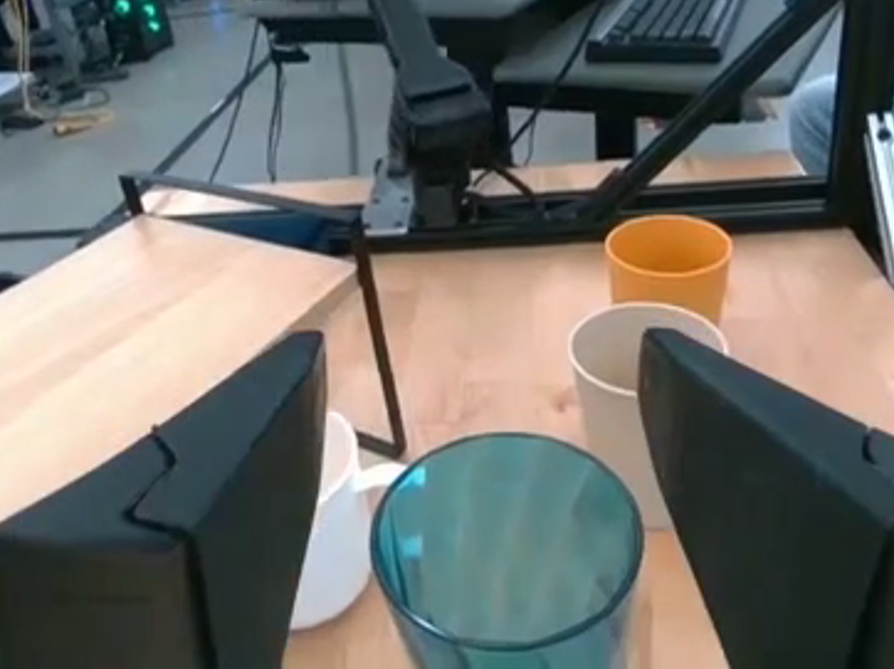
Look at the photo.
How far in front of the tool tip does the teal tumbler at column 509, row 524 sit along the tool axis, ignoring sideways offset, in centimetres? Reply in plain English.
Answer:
The axial distance from the jaws to the teal tumbler at column 509, row 524 is 15.2 cm.
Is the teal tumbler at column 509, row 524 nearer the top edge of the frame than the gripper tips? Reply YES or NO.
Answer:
NO.
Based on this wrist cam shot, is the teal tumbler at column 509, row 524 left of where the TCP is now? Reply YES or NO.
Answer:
NO
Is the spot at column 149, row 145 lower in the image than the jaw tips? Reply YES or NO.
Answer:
NO.
